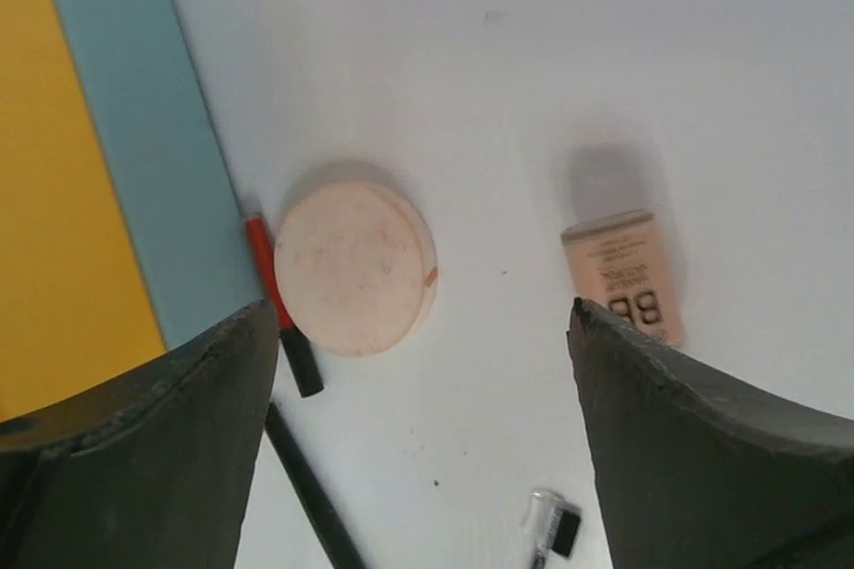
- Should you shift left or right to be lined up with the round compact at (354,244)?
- It's left for the round compact at (354,244).
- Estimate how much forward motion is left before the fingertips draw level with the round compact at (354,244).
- Around 10 cm to go.
